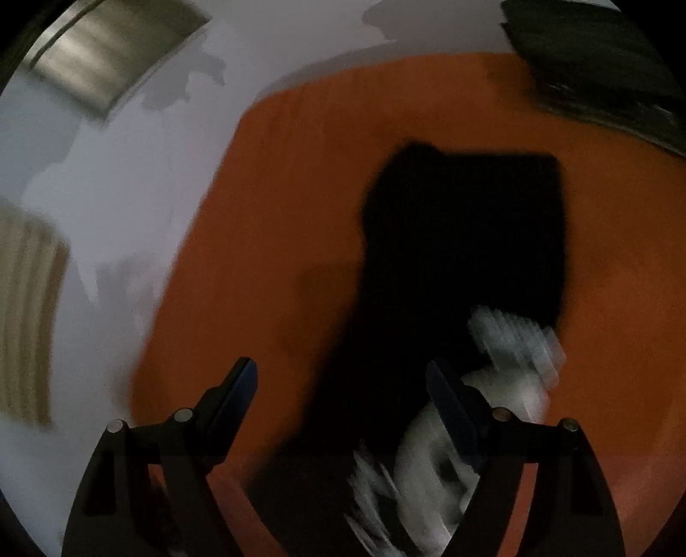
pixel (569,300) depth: 188mm.
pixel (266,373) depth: 347mm.
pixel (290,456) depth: 290mm.
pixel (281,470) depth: 288mm.
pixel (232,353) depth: 377mm.
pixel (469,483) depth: 183mm.
